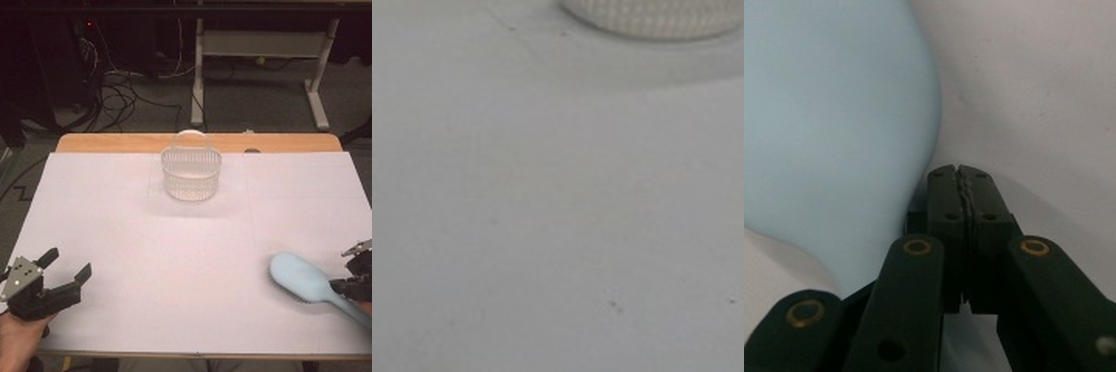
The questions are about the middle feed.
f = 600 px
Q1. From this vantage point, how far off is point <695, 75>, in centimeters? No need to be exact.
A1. ~33 cm

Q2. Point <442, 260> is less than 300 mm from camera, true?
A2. yes

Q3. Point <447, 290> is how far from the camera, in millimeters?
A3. ~184 mm

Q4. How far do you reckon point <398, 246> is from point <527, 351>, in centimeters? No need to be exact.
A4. ~6 cm

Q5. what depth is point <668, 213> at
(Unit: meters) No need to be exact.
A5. ~0.23 m

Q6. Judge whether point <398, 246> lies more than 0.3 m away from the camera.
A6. no

